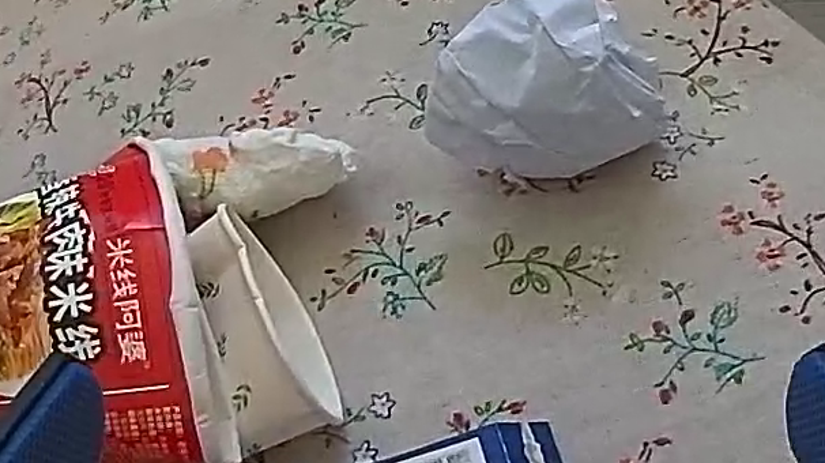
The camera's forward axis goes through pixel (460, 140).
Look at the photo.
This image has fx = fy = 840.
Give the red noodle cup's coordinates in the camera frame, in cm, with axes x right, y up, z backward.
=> [-10.7, -5.1, -22.9]
